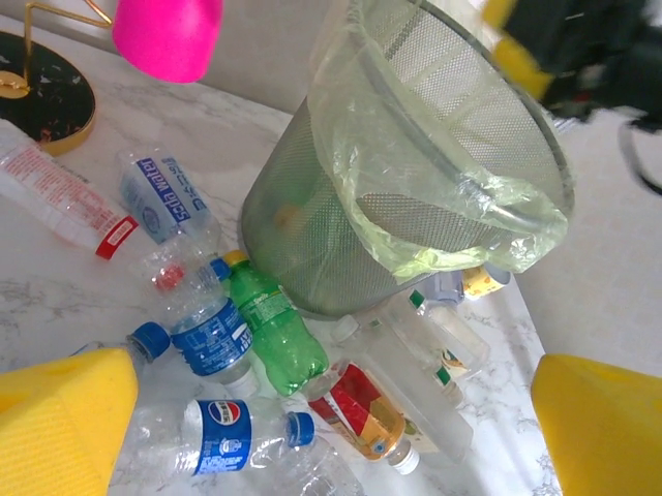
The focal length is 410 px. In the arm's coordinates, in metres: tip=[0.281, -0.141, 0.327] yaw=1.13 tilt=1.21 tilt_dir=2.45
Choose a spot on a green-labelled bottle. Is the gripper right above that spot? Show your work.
Green-labelled bottle: pixel (274, 331)
Going straight down, the gripper lands at: (109, 479)
Gap right in the image ~ 0.102 m
Gap up in the image ~ 0.132 m
Image right, in the arm's axes = (cos(yaw), sin(yaw)) = (cos(1.13), sin(1.13)) = (0.427, 0.904)
Image up, in the arm's axes = (-sin(yaw), cos(yaw)) = (-0.904, 0.427)
Move = gap right * image right + gap up * image up = 0.102 * (0.427, 0.904) + 0.132 * (-0.904, 0.427) = (-0.076, 0.149) m
New position = tip + move = (0.281, -0.141) + (-0.076, 0.149) = (0.205, 0.008) m
Length of the move = sqrt((-0.076)**2 + 0.149**2) = 0.167 m
Lined up (within 0.02 m)? 0.167 >= 0.02, so no
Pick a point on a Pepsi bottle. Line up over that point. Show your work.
Pepsi bottle: pixel (233, 435)
Going straight down, the gripper lands at: (109, 479)
Gap right in the image ~ 0.073 m
Gap up in the image ~ 0.032 m
Image right, in the arm's axes = (cos(yaw), sin(yaw)) = (cos(1.13), sin(1.13)) = (0.427, 0.904)
Image up, in the arm's axes = (-sin(yaw), cos(yaw)) = (-0.904, 0.427)
Move = gap right * image right + gap up * image up = 0.073 * (0.427, 0.904) + 0.032 * (-0.904, 0.427) = (0.002, 0.080) m
New position = tip + move = (0.281, -0.141) + (0.002, 0.080) = (0.283, -0.061) m
Length of the move = sqrt(0.002**2 + 0.080**2) = 0.080 m
Lined up before moving (within 0.02 m)? 0.080 >= 0.02, so no
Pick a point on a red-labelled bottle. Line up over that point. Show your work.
Red-labelled bottle: pixel (362, 414)
Going straight down, the gripper lands at: (109, 479)
Gap right in the image ~ 0.206 m
Gap up in the image ~ 0.067 m
Image right, in the arm's axes = (cos(yaw), sin(yaw)) = (cos(1.13), sin(1.13)) = (0.427, 0.904)
Image up, in the arm's axes = (-sin(yaw), cos(yaw)) = (-0.904, 0.427)
Move = gap right * image right + gap up * image up = 0.206 * (0.427, 0.904) + 0.067 * (-0.904, 0.427) = (0.027, 0.215) m
New position = tip + move = (0.281, -0.141) + (0.027, 0.215) = (0.308, 0.074) m
Length of the move = sqrt(0.027**2 + 0.215**2) = 0.217 m
Lined up before moving (within 0.02 m)? 0.217 >= 0.02, so no
